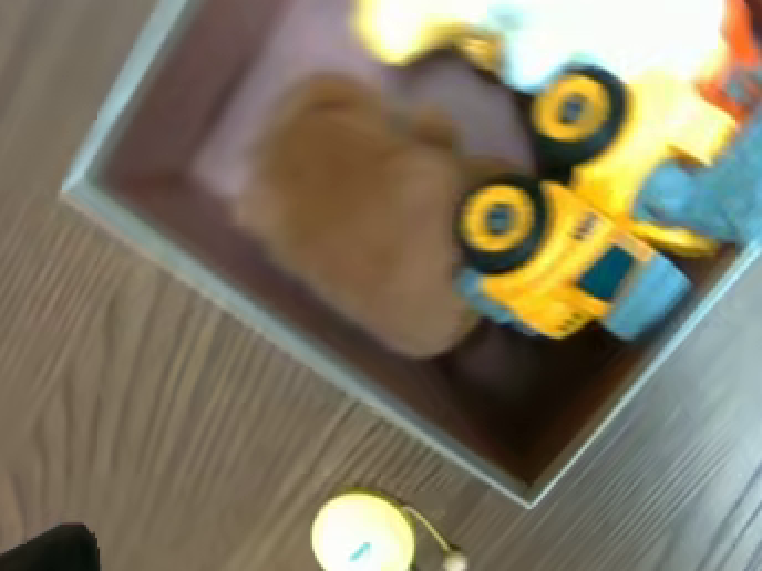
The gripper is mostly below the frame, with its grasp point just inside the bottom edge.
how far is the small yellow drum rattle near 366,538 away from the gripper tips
26.8 centimeters from the fingertips.
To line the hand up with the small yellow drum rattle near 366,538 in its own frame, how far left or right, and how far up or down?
Move the gripper 4.3 centimeters left and 18.2 centimeters down.
